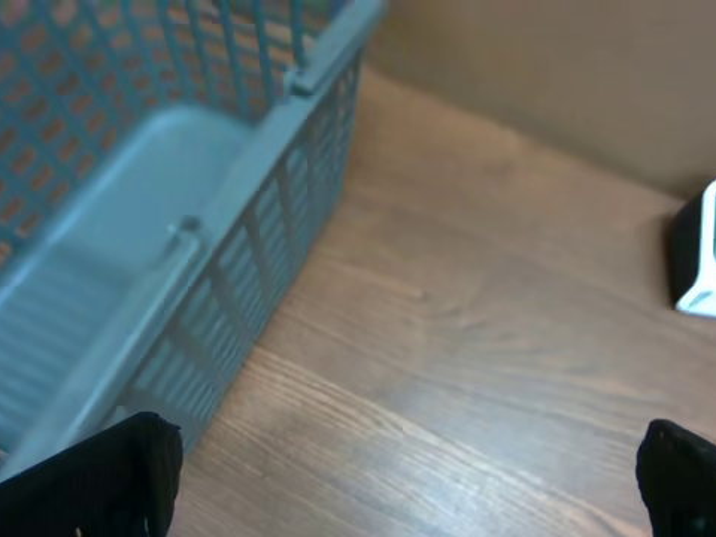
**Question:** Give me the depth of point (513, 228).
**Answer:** Roughly 0.53 m from the viewpoint.

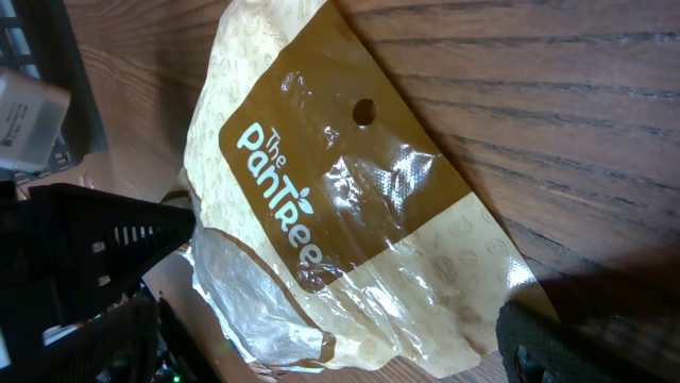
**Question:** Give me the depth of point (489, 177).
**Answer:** Roughly 0.09 m from the viewpoint.

